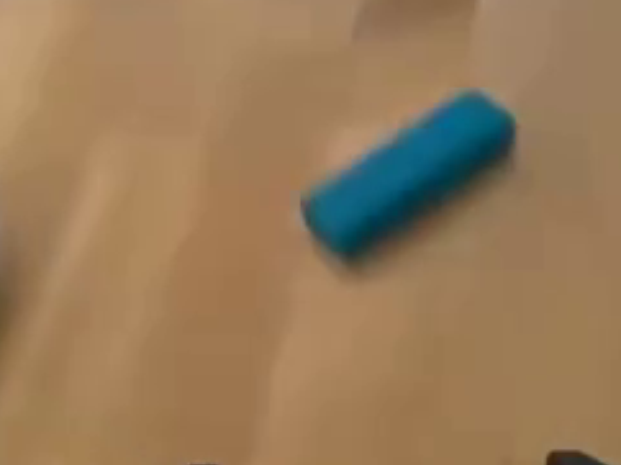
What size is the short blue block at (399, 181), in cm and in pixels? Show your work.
Real span ≈ 7.9 cm
Edges: (317, 236), (505, 111)
Span in the image = √((505 − 317)² + (236 − 111)²) = 226 px
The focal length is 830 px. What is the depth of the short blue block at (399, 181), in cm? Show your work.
Depth = focal length × real span ÷ span in the image = 830 × 7.9 ÷ 226 = 29.0 cm
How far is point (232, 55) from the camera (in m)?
0.352
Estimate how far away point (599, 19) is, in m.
0.321
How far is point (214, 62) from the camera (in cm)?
35.2
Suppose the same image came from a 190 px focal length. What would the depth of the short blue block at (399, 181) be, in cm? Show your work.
Depth = focal length × real span ÷ span in the image = 190 × 7.9 ÷ 226 = 6.6 cm
